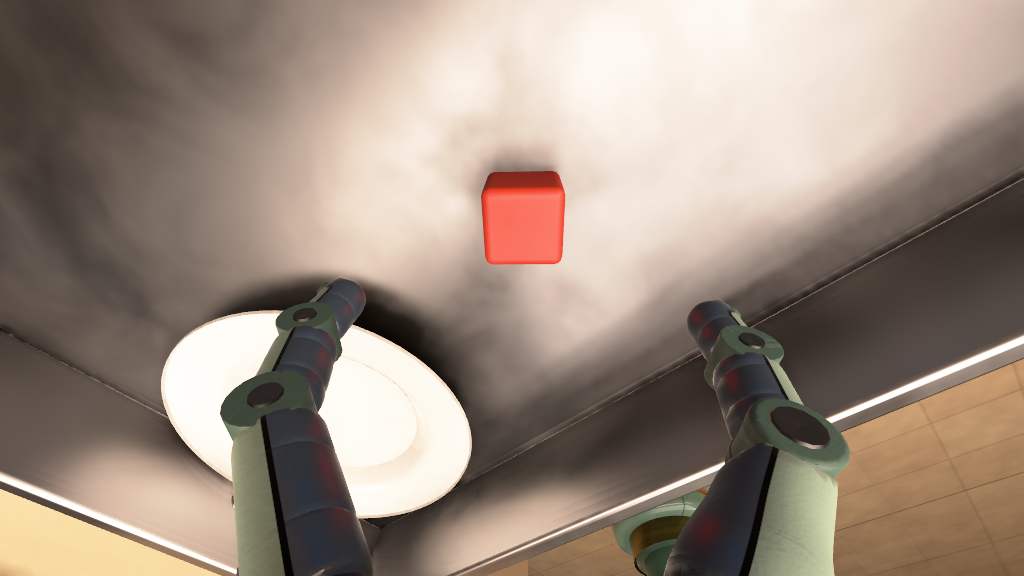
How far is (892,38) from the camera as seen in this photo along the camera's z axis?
0.118 m

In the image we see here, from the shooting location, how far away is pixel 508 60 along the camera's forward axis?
0.124 meters

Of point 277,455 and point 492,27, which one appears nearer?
point 277,455

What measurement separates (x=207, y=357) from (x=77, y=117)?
4.14 inches

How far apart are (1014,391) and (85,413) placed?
248.8 centimetres

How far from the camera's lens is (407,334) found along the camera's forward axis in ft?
0.606

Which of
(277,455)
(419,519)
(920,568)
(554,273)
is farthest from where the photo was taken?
(920,568)

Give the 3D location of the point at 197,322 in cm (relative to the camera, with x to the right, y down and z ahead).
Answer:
(-15.8, 1.7, 18.5)

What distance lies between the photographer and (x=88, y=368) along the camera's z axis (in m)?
0.204

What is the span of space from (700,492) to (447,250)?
1.878 feet

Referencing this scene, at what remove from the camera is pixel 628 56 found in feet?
0.402

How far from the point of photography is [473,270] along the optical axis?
16.5 centimetres

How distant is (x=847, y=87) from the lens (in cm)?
12.5

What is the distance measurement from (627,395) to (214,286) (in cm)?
21.2

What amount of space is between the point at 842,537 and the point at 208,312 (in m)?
2.915

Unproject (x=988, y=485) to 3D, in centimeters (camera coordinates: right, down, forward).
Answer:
(219.8, 91.1, 169.6)

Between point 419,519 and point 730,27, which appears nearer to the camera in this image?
point 730,27

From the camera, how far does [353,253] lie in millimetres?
163

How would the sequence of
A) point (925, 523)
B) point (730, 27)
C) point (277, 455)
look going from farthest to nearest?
point (925, 523) > point (730, 27) > point (277, 455)

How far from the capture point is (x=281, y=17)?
0.395ft

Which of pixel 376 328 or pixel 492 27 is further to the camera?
pixel 376 328

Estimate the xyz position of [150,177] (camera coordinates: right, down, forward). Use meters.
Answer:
(-0.146, -0.045, 0.148)

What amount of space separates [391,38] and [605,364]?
16.6 cm
